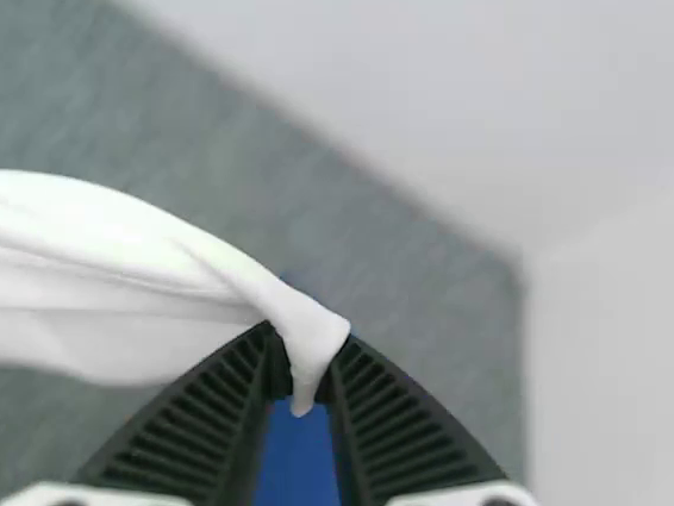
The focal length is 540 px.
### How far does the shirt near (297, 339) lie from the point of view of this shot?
About 12.2 centimeters.

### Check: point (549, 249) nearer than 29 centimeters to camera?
Nope.

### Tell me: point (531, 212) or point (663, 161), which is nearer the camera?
Going with point (663, 161).

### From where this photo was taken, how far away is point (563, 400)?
55.6 centimeters from the camera.

